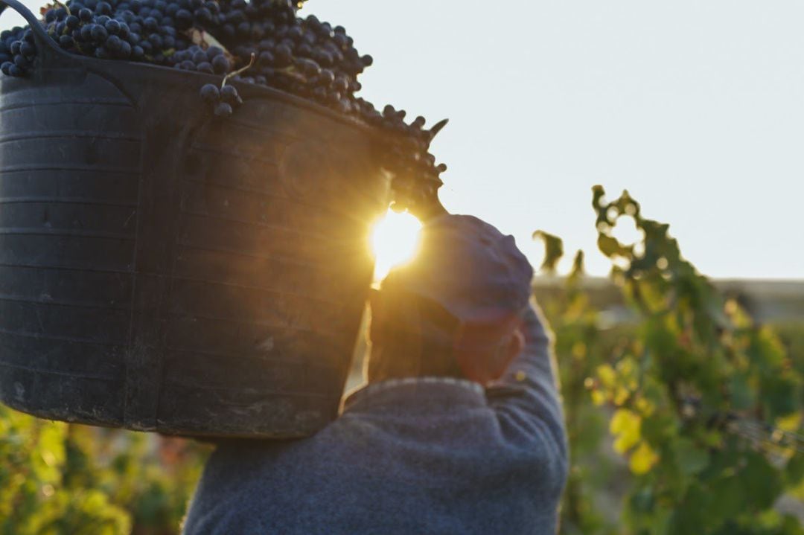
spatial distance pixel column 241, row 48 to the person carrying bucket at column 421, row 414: 0.55 m
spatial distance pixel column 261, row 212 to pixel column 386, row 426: 0.38 m
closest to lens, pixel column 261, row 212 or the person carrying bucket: pixel column 261, row 212
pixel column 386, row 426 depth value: 1.84 m
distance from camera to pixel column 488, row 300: 1.83 m
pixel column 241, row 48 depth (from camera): 1.60 m
